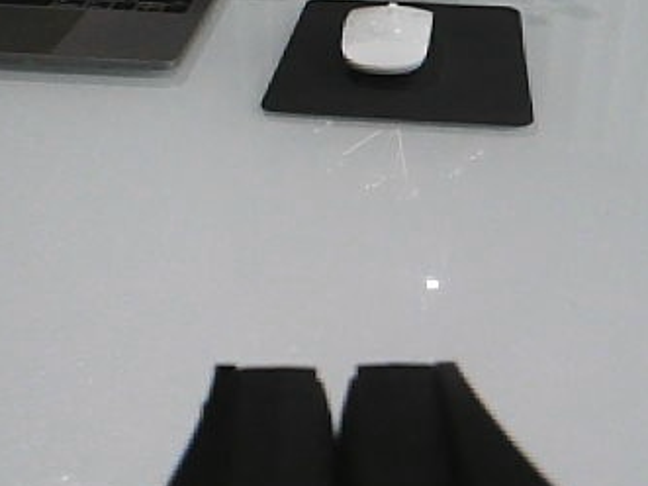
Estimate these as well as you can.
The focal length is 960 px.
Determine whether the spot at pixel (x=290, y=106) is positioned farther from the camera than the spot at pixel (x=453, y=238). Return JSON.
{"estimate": true}

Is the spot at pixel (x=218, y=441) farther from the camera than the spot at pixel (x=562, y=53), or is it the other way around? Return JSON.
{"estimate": "spot at pixel (x=562, y=53)"}

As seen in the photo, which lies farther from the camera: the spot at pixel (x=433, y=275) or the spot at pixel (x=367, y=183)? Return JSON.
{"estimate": "spot at pixel (x=367, y=183)"}

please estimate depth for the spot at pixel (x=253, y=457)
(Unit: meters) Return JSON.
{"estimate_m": 0.099}

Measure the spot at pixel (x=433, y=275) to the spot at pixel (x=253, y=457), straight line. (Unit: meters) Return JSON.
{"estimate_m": 0.343}

